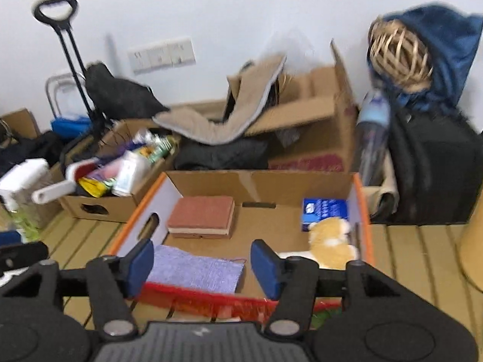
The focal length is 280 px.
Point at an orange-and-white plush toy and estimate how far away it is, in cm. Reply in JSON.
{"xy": [331, 242], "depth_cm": 31.7}
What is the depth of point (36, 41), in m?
1.028
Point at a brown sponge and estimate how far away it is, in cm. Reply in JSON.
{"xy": [202, 216], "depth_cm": 44.9}
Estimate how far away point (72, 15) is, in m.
0.737
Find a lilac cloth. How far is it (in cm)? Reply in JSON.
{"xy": [198, 269], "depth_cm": 36.9}
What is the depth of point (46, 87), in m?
1.143
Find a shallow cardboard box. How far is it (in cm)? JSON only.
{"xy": [364, 208], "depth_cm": 32.9}
